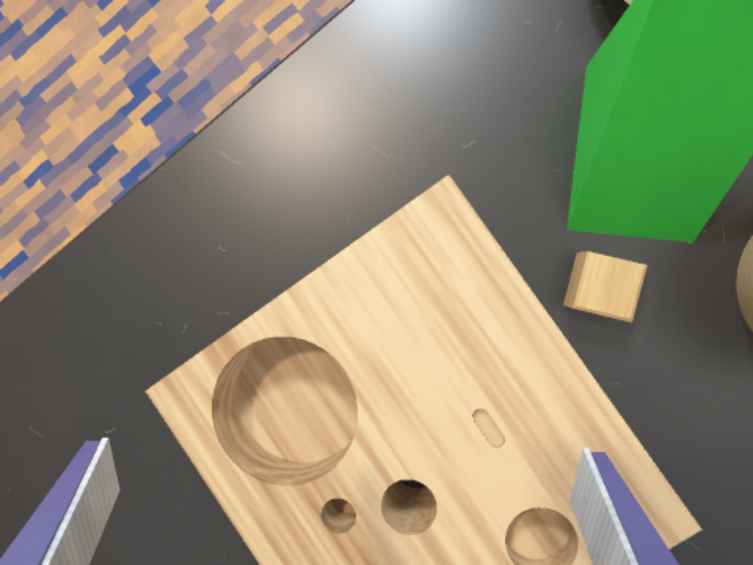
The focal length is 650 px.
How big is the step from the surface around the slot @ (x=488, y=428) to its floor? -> approx. 0.3cm
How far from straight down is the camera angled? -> approx. 6°
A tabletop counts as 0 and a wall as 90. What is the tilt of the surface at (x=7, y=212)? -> approx. 0°
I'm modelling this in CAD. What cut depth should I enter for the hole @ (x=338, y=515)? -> approx. 1.9cm
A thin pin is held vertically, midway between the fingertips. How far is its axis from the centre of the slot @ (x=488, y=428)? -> approx. 3.7cm
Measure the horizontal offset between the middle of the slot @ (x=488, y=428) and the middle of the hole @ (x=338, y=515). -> approx. 6.0cm
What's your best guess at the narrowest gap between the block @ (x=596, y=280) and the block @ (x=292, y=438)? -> approx. 1.1cm
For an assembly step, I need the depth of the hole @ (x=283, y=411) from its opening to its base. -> approx. 2.8cm
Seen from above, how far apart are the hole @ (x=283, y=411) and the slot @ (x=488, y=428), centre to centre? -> approx. 7.1cm
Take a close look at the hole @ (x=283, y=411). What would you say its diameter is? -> approx. 5.3cm
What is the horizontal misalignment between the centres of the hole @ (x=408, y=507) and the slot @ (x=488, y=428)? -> approx. 3.9cm
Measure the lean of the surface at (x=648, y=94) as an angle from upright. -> approx. 33°
